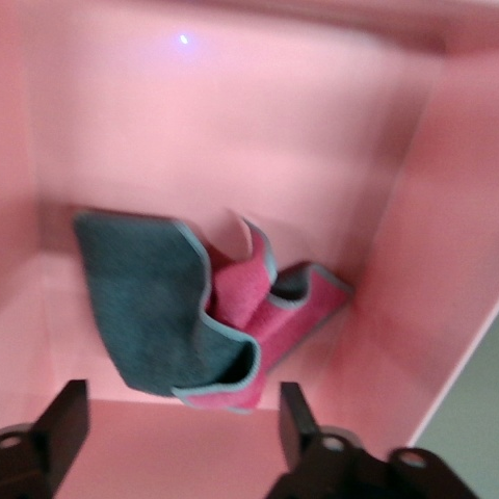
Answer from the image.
> I need the distance from the fingertips to the small soft cloth at (193, 343).
Options: 15.4 centimeters | 4.7 centimeters | 8.5 centimeters
8.5 centimeters
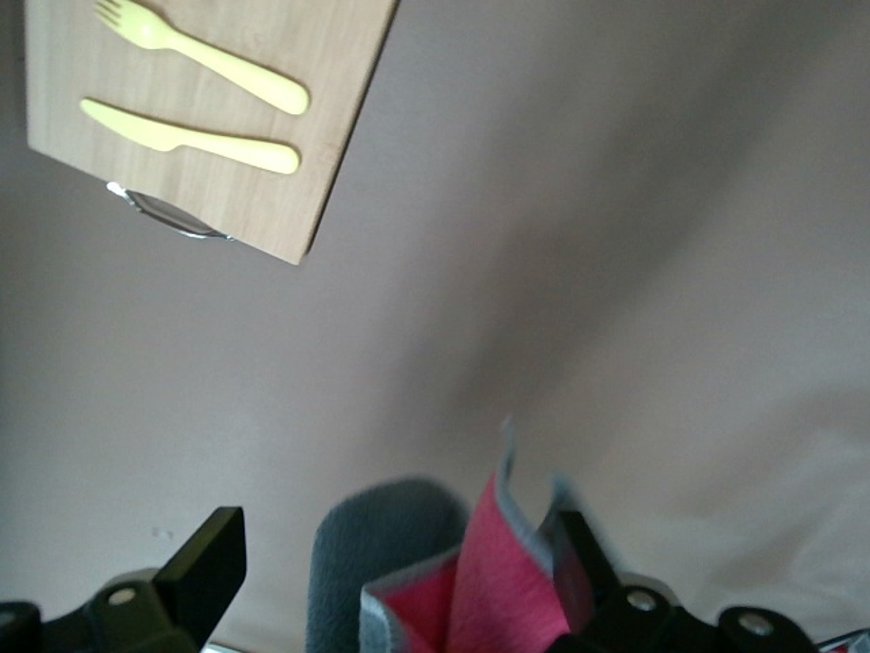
> I need the distance from the fingertips to the small soft cloth at (481, 597).
Options: 1.6 centimeters | 7.3 centimeters | 3.4 centimeters
3.4 centimeters
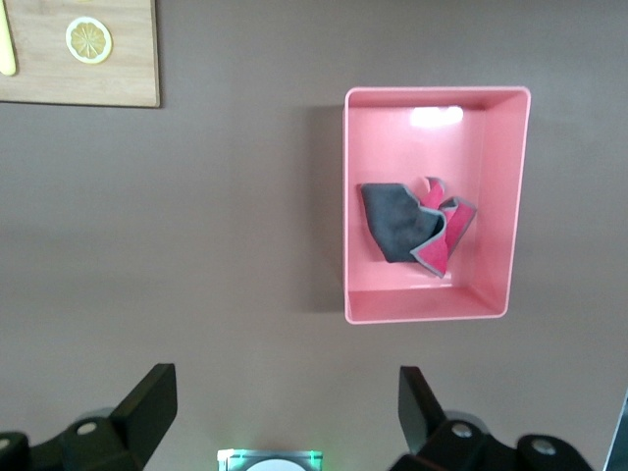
> I need the distance from the fingertips to the small soft cloth at (422, 231).
Options: 44.3 centimeters | 22.3 centimeters
44.3 centimeters
